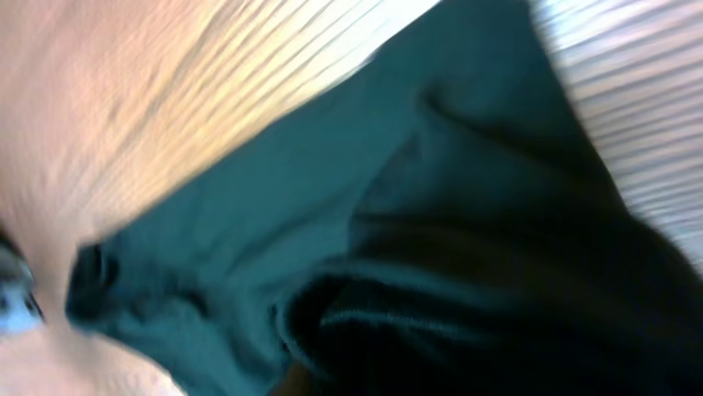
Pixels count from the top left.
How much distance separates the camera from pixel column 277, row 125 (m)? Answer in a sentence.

It's 0.255 m away.

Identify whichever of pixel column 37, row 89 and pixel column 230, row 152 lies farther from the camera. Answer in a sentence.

It would be pixel column 37, row 89.

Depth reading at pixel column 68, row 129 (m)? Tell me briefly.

About 0.368 m from the camera.

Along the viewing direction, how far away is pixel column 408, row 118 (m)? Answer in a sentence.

The camera is 0.213 m from pixel column 408, row 118.

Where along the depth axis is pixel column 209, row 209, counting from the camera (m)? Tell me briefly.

Depth: 0.311 m.

